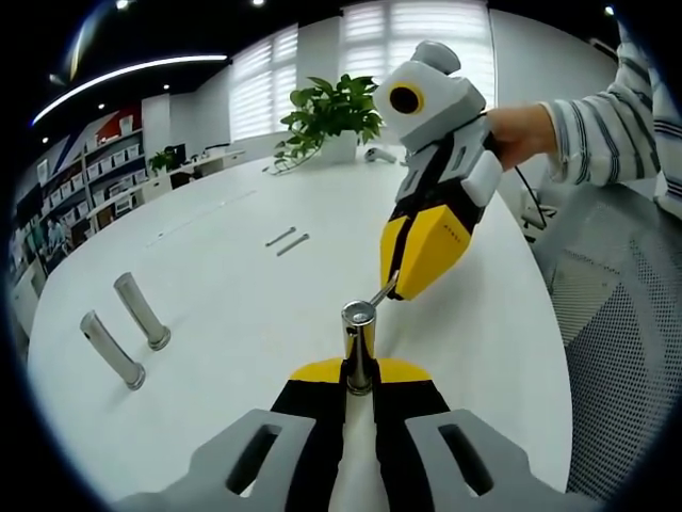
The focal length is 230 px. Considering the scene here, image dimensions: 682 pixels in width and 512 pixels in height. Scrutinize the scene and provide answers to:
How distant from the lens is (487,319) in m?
0.158

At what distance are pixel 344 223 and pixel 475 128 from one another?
0.716 ft

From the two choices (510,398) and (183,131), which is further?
(183,131)

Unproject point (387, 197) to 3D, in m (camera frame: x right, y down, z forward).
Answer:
(0.059, -0.117, 0.412)

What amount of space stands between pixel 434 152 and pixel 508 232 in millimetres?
244

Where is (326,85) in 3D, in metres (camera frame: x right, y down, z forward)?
(-0.108, -0.633, 0.637)

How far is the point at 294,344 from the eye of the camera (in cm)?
14.4

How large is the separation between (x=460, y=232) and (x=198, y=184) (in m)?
0.945

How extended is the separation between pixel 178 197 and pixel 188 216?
30.0 centimetres

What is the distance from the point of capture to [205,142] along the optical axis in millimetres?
3567

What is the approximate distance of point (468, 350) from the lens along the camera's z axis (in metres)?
0.135

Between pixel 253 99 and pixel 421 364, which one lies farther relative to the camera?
pixel 253 99

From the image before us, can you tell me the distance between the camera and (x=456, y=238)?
0.382 feet

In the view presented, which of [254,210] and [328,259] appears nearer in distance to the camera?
[328,259]

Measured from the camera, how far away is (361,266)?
0.731 feet

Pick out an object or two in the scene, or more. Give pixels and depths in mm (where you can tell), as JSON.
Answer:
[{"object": "thin cotter pin", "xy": [383, 291]}, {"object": "upright metal pin", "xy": [359, 344], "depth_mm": 91}]

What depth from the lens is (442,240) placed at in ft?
0.377

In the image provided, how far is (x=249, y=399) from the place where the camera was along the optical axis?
0.344 ft
